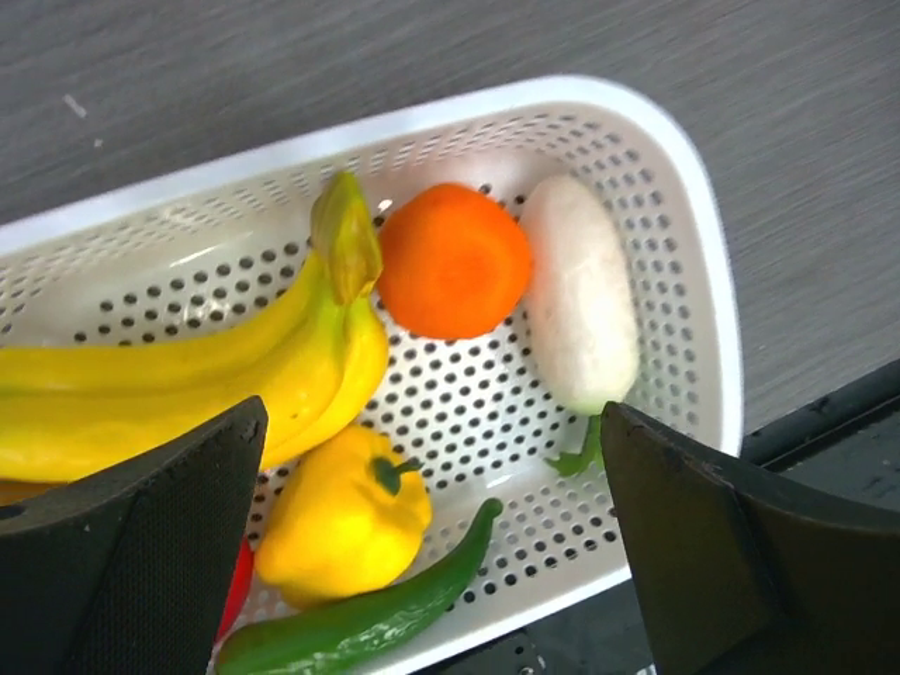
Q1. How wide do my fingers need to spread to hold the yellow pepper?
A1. 72 mm.

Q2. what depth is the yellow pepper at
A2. 254 mm.

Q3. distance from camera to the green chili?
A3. 260 mm.

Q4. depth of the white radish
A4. 270 mm.

